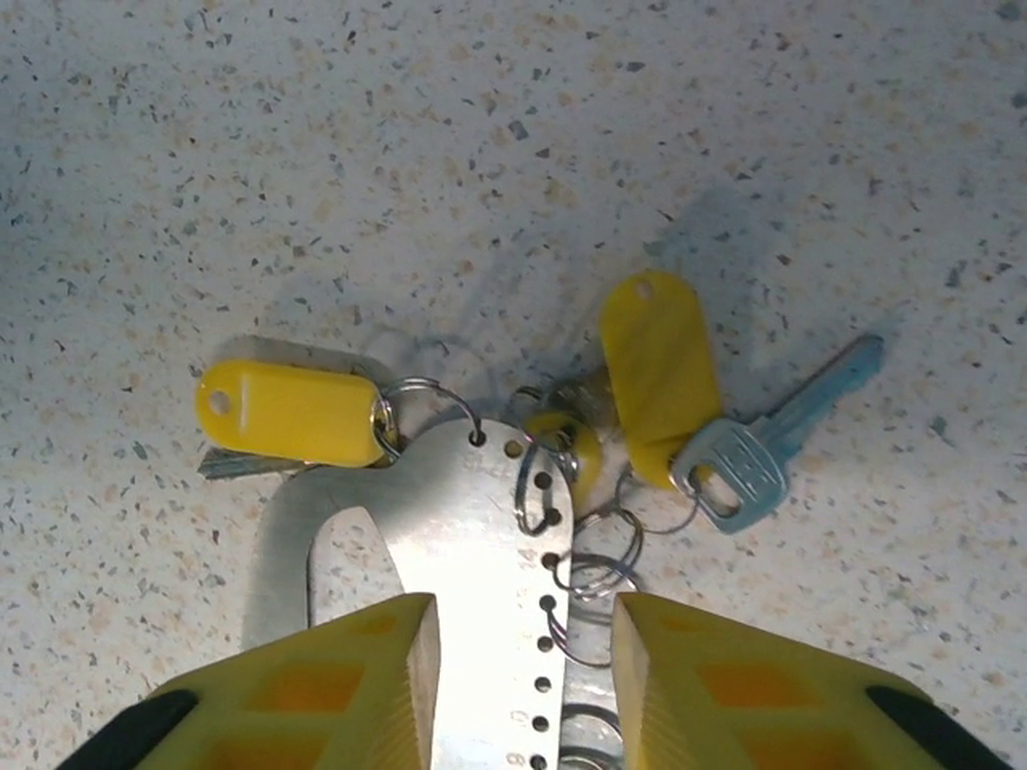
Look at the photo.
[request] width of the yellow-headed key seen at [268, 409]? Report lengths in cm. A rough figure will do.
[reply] 2 centimetres
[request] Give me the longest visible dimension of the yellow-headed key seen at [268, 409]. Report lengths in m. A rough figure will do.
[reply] 0.04 metres
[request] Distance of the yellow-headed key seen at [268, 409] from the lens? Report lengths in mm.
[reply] 147 millimetres
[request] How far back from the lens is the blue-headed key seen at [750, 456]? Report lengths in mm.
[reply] 138 millimetres
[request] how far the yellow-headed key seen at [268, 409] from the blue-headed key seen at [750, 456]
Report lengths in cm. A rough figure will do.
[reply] 11 centimetres
